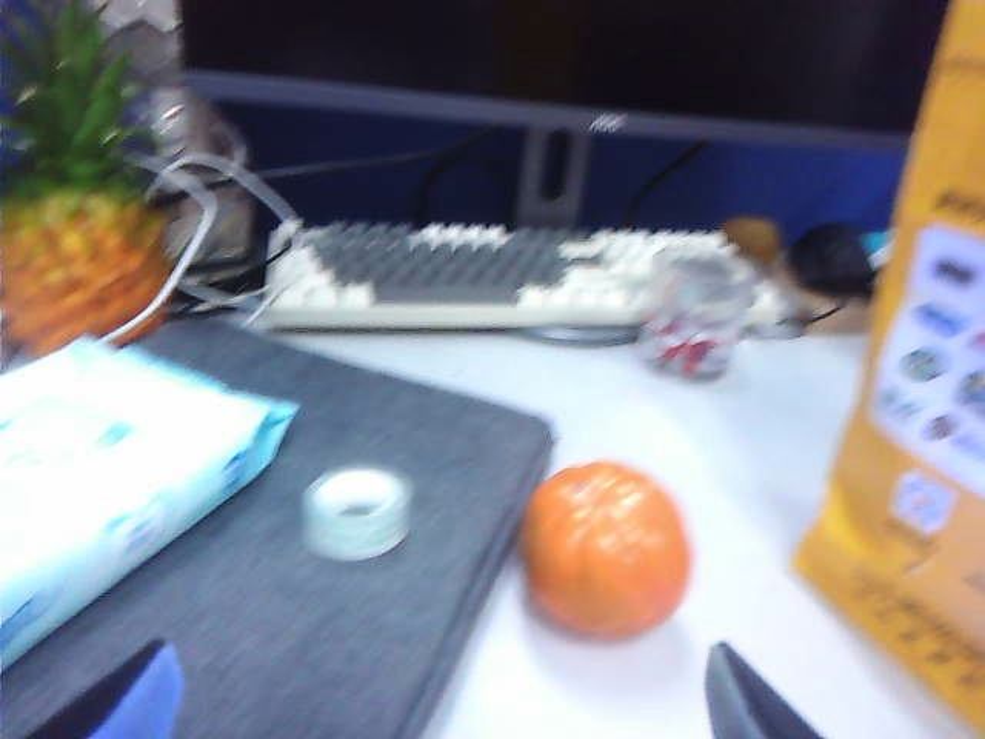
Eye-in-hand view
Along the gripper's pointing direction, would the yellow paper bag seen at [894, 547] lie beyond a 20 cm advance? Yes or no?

No

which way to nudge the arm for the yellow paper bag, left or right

Right

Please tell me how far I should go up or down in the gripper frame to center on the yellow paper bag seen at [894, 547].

12.9 cm down

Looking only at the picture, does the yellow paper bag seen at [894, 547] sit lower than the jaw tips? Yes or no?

No

